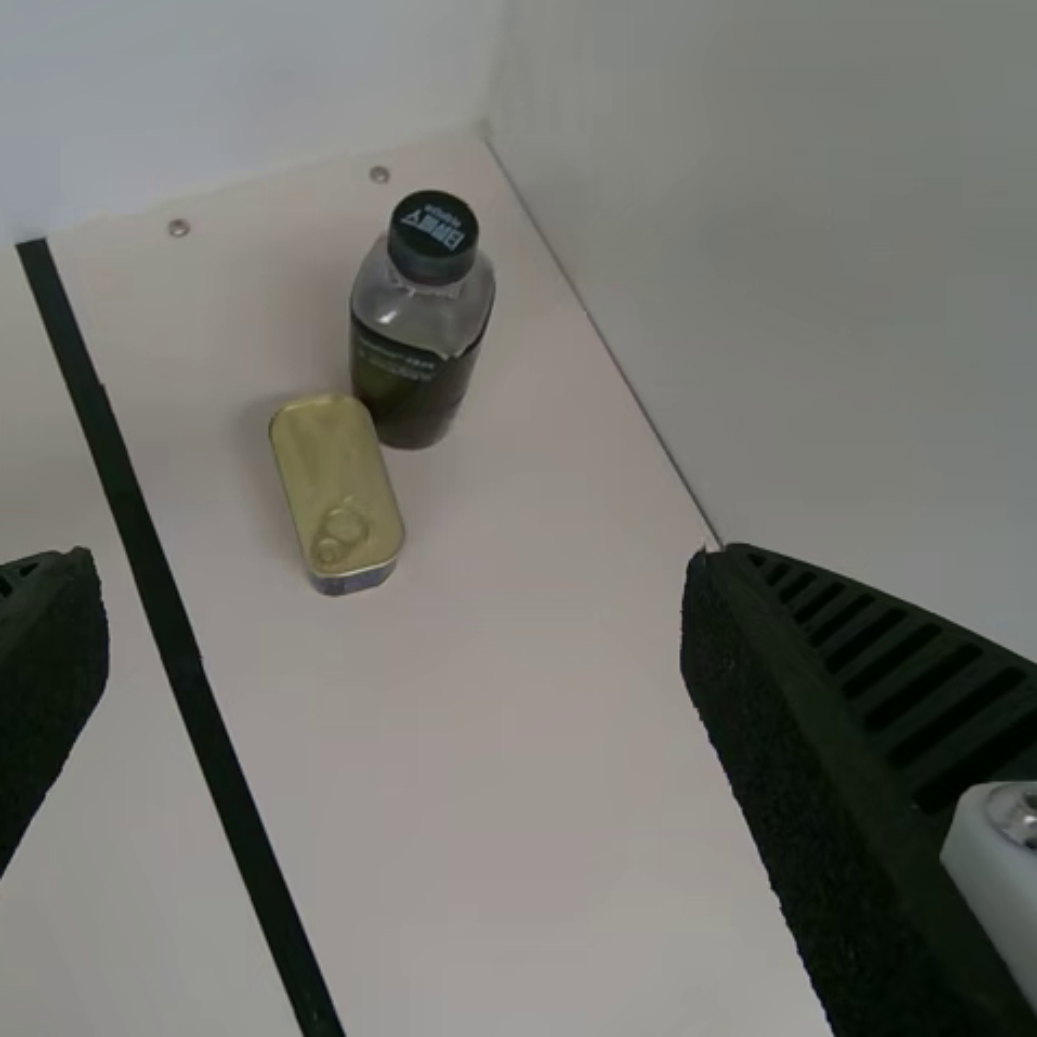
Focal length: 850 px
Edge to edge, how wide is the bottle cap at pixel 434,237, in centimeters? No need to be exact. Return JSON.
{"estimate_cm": 4}

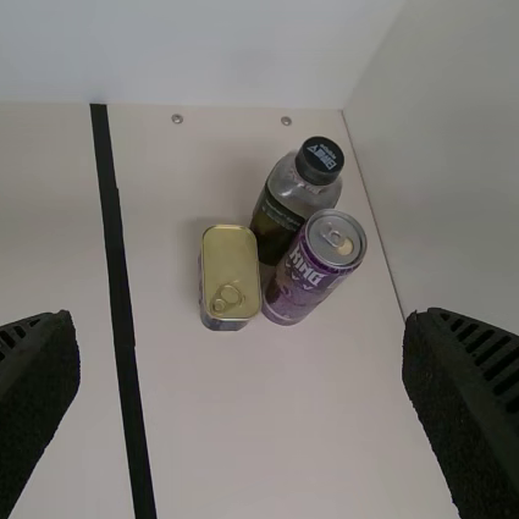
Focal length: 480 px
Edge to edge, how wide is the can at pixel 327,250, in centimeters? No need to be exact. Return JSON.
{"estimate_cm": 5}

